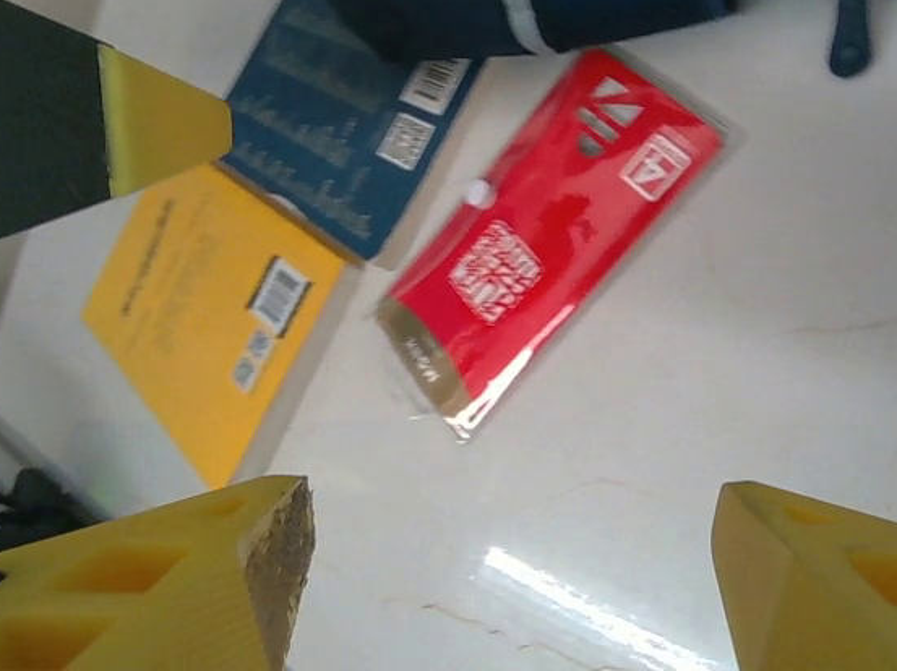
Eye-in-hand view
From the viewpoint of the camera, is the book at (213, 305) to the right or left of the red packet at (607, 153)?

left

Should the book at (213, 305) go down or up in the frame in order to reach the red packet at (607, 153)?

up

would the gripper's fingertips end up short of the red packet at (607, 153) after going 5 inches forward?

Yes.

